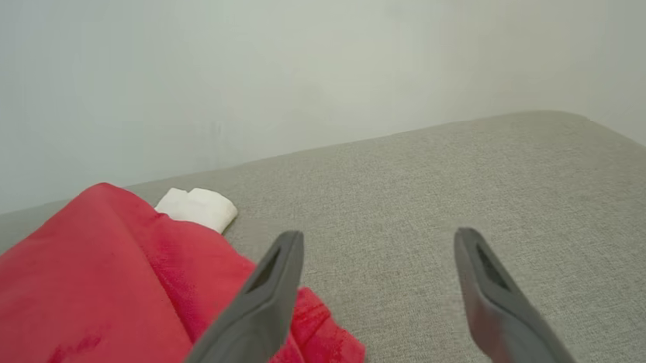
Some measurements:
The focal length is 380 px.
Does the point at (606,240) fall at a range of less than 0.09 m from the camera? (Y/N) N
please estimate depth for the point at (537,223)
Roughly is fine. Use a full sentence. From where the picture was taken, the point at (537,223) is about 0.25 m away.
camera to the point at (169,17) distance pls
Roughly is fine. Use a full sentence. The camera sees the point at (169,17) at a depth of 0.61 m.
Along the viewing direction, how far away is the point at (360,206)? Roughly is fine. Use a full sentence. Looking through the camera, the point at (360,206) is about 0.32 m away.
